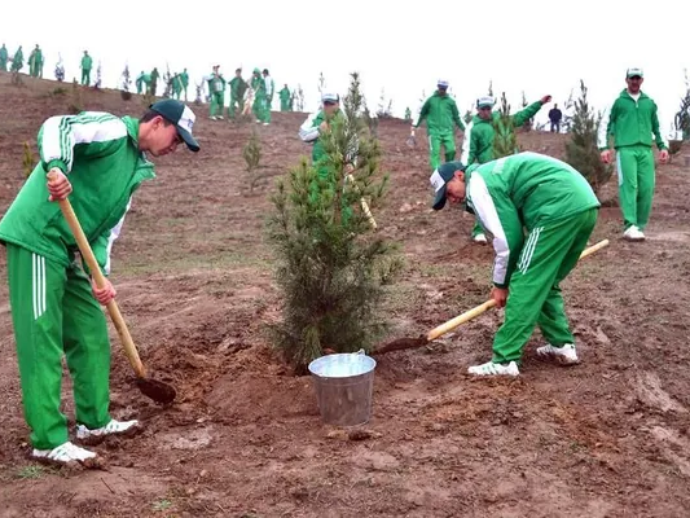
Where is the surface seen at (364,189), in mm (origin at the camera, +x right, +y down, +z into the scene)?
(120, -431, 4545)

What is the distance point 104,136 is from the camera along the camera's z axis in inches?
143

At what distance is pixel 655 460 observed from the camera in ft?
12.4

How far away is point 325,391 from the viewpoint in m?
4.03

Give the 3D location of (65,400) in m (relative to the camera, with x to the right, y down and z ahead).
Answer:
(-1.81, 0.92, 4.70)

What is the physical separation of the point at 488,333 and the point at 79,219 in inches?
130

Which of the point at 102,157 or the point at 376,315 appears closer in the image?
the point at 102,157

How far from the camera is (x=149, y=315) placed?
6671 mm

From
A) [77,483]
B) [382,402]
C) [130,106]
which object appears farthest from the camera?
[130,106]

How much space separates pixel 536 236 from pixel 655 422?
1304 millimetres

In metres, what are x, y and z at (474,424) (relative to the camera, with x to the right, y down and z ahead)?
(0.72, 0.91, 4.06)

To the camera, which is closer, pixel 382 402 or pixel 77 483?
pixel 77 483

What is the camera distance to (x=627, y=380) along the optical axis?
4.84 m

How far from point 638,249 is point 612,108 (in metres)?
1.73

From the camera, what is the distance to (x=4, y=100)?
84.0 ft

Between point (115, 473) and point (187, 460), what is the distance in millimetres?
370

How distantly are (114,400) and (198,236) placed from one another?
23.4 feet

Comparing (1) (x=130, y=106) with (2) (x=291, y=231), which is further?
(1) (x=130, y=106)

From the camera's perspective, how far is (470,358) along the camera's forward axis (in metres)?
5.30

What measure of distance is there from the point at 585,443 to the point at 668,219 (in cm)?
777

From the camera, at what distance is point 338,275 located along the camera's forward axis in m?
4.72

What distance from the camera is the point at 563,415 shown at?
166 inches

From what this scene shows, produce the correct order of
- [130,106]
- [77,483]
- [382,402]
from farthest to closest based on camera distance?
1. [130,106]
2. [382,402]
3. [77,483]
